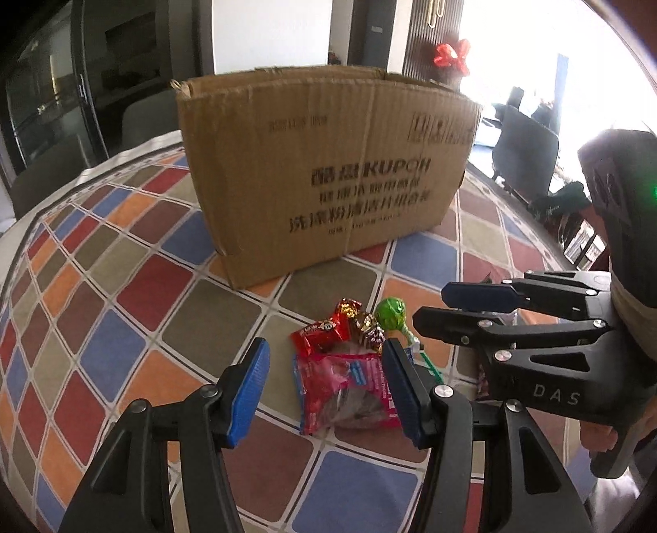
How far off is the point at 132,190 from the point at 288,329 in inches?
13.89

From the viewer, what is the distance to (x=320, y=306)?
19.8 centimetres

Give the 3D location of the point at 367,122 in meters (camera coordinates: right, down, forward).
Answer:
(0.024, -0.092, 0.127)

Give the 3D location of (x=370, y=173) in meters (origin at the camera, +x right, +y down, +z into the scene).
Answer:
(0.031, -0.072, 0.160)

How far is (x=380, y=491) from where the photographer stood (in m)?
0.116

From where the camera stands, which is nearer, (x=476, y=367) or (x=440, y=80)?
(x=476, y=367)

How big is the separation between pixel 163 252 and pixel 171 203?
0.093 meters

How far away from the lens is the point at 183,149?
37.9 centimetres

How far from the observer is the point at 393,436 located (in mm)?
140

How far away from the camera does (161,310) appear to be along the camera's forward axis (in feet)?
0.602

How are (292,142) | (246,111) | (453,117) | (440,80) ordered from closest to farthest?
(246,111) → (292,142) → (453,117) → (440,80)

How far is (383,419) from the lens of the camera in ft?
0.453

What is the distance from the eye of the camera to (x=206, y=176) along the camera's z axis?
4.40 inches

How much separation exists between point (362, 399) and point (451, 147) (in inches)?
7.90

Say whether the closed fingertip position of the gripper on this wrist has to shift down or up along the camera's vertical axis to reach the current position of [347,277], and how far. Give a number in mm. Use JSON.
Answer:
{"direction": "up", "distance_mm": 36}

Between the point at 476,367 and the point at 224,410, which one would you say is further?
the point at 476,367

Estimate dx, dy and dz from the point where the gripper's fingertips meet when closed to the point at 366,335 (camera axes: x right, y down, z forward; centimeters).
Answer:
(2.8, 0.3, 3.5)

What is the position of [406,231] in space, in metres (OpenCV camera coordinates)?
(0.079, -0.047, 0.237)

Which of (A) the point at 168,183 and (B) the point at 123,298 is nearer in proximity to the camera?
(B) the point at 123,298

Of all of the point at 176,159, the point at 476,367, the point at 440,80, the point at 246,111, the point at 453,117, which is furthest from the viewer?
the point at 440,80

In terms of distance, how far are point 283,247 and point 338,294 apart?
60mm

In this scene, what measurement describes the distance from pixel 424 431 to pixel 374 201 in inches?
6.37

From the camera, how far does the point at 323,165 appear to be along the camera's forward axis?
140 mm

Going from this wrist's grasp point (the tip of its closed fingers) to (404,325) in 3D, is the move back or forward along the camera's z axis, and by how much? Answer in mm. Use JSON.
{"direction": "forward", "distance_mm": 45}

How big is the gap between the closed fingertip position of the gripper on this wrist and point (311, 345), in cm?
3.5

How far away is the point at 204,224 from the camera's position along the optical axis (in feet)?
0.812

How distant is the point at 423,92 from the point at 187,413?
202 mm
